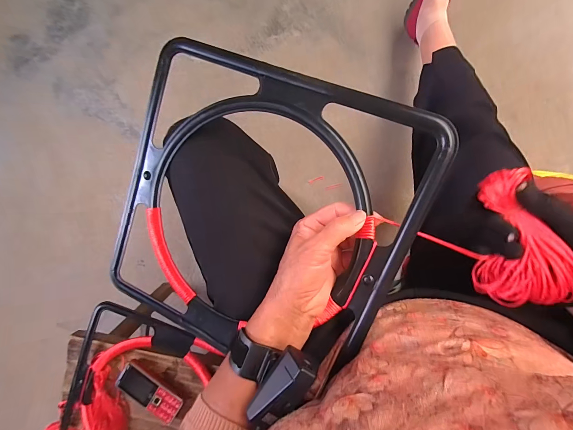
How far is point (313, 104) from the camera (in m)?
0.310
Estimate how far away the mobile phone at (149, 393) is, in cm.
55.0
